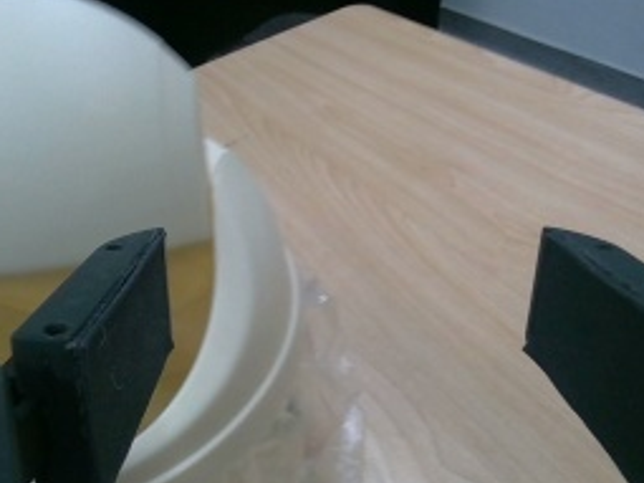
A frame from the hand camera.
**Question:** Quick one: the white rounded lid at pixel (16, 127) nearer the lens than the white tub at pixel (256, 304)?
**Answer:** yep

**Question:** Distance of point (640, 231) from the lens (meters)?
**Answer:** About 0.369 m from the camera.

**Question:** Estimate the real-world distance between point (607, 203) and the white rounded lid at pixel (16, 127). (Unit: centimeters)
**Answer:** Close to 38.3 cm.

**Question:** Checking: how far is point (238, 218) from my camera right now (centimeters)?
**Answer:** 14.6 cm.

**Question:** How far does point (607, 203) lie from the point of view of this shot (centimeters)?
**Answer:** Point (607, 203) sits about 39.1 cm away.

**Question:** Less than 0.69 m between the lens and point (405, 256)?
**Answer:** yep

